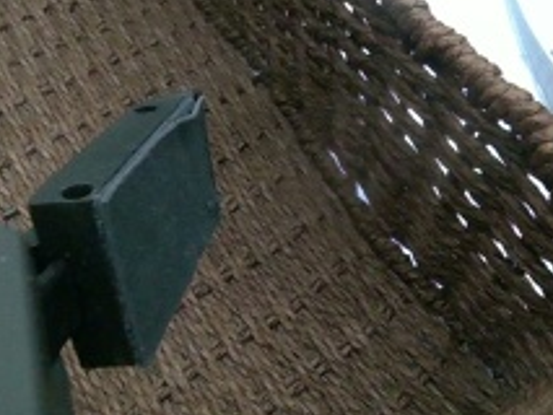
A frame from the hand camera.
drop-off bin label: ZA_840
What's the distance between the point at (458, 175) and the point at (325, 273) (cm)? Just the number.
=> 8.8
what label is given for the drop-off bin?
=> ZA_840
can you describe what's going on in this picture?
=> a dark gripper part with a couple of round holes on it reaches in from the left, over a brown woven basket. bright light comes through the gaps in the weave on the right, and the basket's thick rim shows near the top right corner.
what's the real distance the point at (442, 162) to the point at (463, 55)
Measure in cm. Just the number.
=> 3.8
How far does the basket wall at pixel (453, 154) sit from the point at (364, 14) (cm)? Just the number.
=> 4.8
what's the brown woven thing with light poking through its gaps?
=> it looks like a wicker-style basket.
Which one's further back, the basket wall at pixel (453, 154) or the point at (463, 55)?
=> basket wall at pixel (453, 154)
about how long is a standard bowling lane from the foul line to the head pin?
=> it's about 60 feet, or roughly 18 metres.
